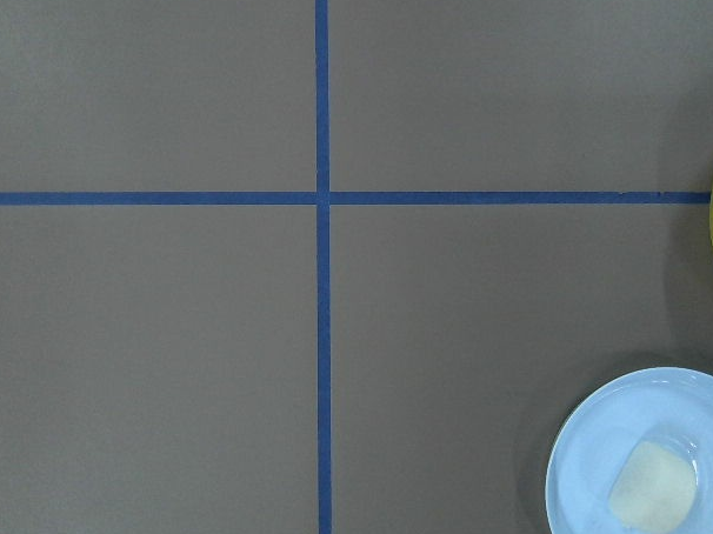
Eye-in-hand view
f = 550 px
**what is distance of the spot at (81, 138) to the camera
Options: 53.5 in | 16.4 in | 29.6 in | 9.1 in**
16.4 in

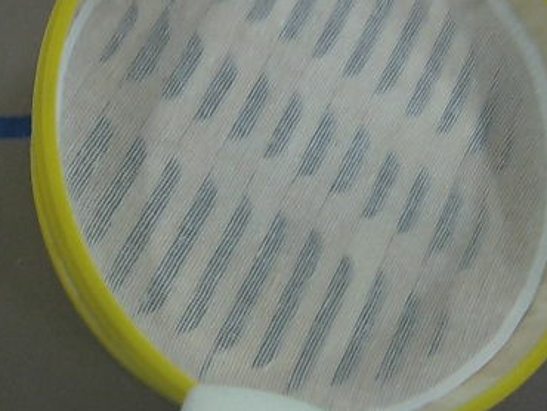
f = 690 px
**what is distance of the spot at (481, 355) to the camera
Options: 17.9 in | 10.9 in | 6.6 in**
10.9 in

